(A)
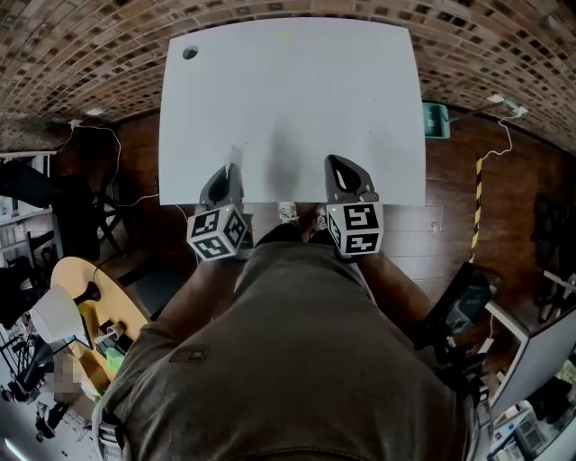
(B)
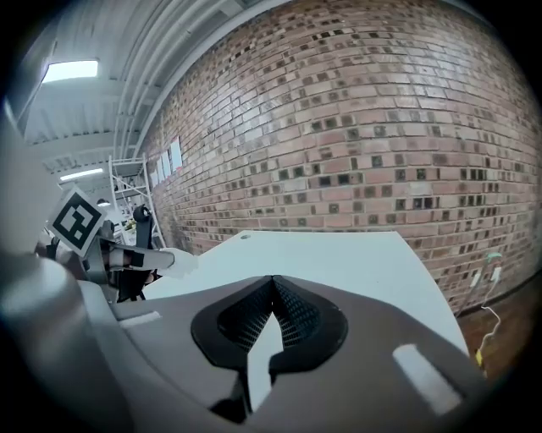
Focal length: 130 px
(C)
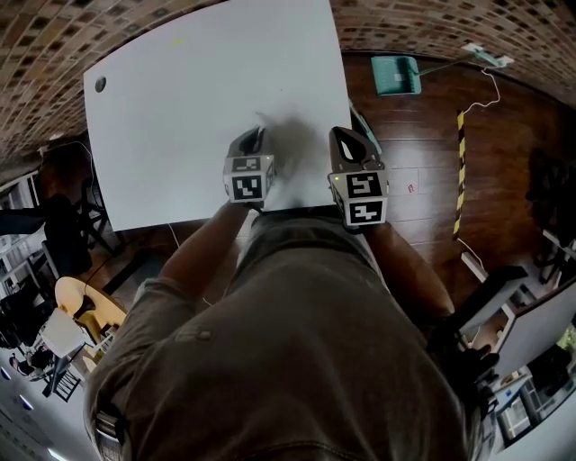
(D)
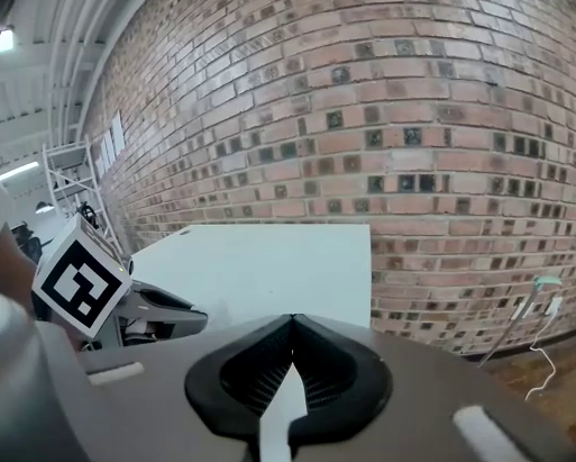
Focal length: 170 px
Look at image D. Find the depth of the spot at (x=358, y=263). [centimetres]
I'd estimate 29.4 cm.

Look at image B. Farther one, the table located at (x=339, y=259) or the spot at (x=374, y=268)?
The table located at (x=339, y=259) lies farther out.

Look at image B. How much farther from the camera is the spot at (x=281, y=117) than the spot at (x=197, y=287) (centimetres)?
20.5 cm farther.

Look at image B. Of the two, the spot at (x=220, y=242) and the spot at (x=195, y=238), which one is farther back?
The spot at (x=195, y=238), it's more distant.

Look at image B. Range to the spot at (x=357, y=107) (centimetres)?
36.9 cm.

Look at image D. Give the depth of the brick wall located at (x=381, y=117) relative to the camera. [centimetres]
34.0 cm, roughly.

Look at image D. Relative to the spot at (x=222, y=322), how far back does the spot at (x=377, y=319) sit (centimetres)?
Around 35.8 cm, I think.

